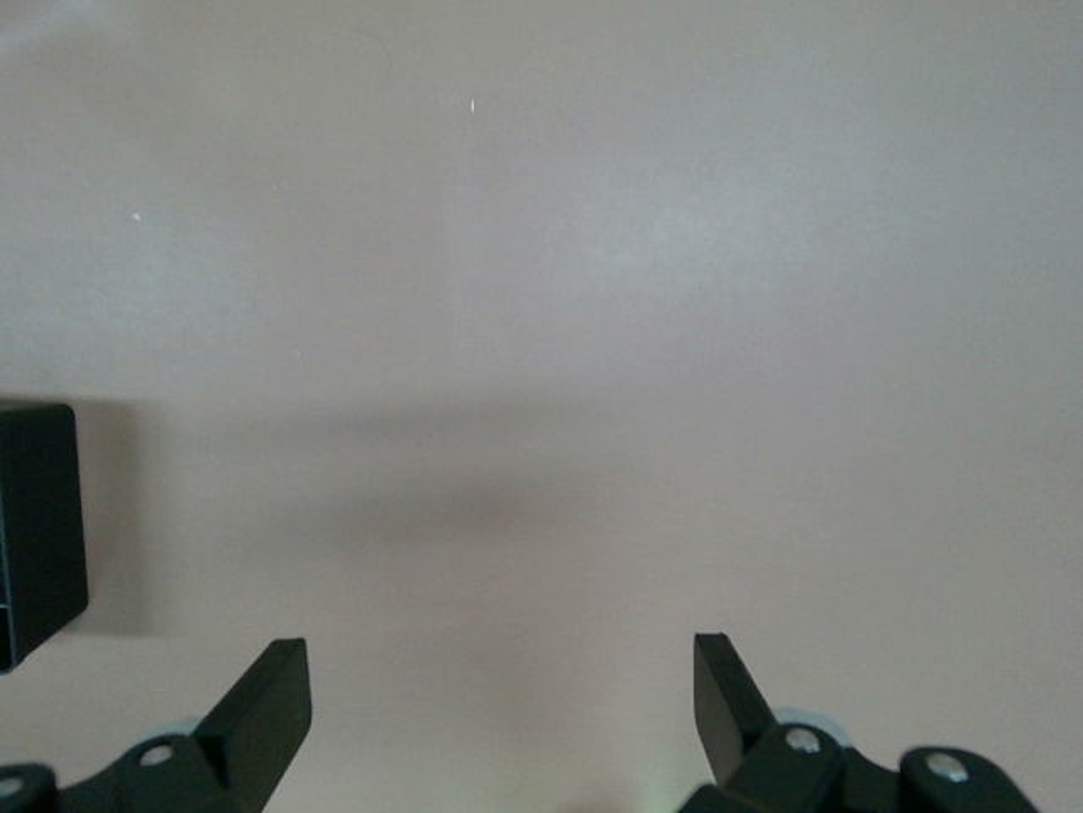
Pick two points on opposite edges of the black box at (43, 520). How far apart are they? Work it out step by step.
Physical size: about 22.2 cm
Opposite edges: (43, 405), (43, 641)
Size in the image = 641 - 405 = 236 px
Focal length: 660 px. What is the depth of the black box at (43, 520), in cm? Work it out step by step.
Depth = focal length * physical size / size in the image = 660 * 22.2 / 236 = 62.1 cm
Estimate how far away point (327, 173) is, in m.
0.602
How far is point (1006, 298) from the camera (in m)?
0.589
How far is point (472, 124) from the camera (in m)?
0.589
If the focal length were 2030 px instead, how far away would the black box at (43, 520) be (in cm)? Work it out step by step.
Depth = focal length * physical size / size in the image = 2030 * 22.2 / 236 = 191.0 cm
